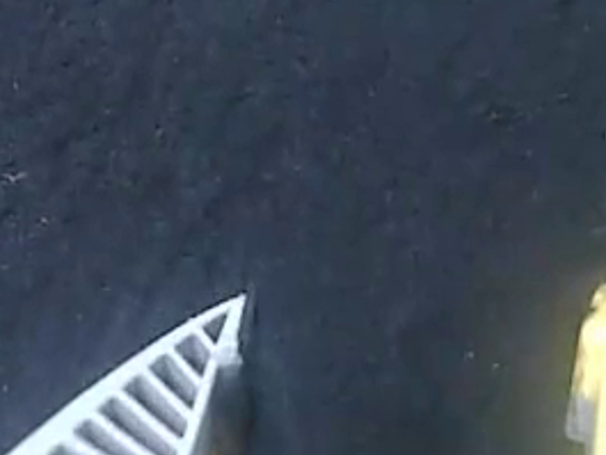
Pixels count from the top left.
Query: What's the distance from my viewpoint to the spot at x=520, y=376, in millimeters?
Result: That's 167 millimeters.
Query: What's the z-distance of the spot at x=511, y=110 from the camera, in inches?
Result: I'd say 7.8 inches.
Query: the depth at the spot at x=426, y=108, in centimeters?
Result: Somewhere near 19.7 centimeters.
